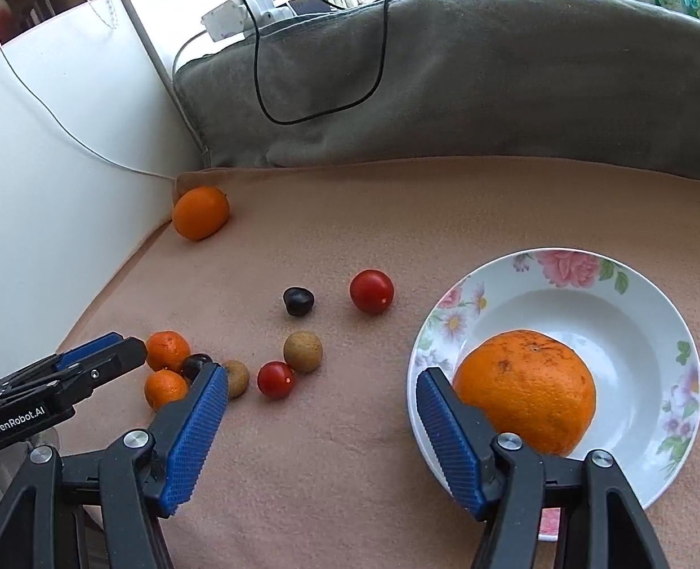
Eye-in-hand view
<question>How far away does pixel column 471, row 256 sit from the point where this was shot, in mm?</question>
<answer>About 270 mm</answer>
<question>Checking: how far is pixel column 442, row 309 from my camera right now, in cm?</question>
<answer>About 20.8 cm</answer>
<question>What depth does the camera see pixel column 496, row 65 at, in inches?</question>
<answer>About 9.8 in</answer>
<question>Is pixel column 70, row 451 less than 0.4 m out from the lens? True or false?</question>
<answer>True</answer>
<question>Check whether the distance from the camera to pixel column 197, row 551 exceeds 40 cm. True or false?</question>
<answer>False</answer>
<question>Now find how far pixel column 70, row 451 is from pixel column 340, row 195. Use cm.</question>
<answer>About 39.8 cm</answer>
